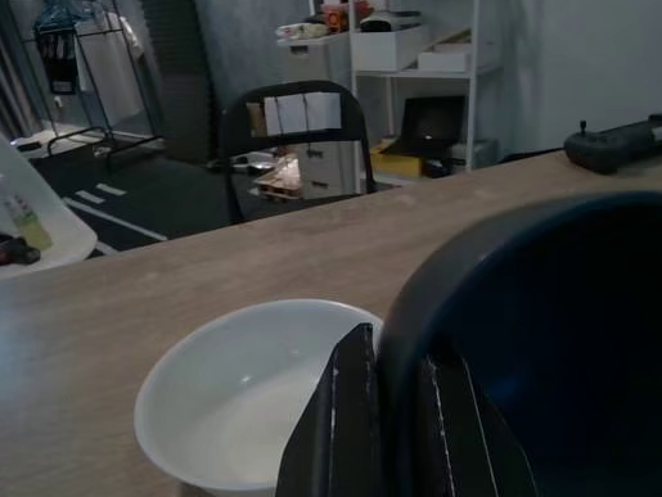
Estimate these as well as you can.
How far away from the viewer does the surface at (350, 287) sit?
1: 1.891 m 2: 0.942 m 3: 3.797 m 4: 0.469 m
4

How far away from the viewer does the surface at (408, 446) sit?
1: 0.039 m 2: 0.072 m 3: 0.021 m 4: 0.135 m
2

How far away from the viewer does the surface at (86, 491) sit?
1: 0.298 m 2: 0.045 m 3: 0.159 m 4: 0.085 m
1

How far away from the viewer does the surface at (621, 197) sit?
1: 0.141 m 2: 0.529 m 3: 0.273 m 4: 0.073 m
4

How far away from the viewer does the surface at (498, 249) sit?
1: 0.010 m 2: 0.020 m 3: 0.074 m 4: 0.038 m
3

